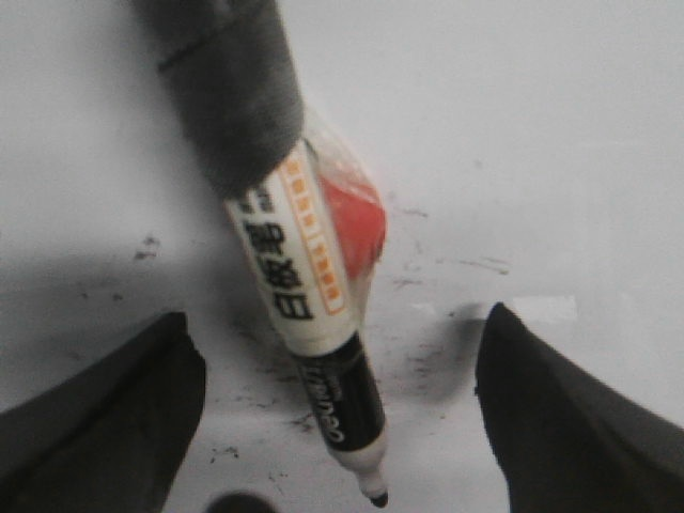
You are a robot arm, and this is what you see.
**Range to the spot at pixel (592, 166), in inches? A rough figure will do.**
The camera is 4 inches from the spot at pixel (592, 166).

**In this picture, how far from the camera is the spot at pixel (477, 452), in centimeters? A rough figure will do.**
About 15 centimeters.

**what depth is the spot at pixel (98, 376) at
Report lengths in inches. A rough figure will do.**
Roughly 3 inches from the viewpoint.

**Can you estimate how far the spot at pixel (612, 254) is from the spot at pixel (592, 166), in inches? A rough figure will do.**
Around 1 inch.

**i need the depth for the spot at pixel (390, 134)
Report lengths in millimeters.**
The camera is 105 millimeters from the spot at pixel (390, 134).

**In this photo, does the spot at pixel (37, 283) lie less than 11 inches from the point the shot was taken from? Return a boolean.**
true

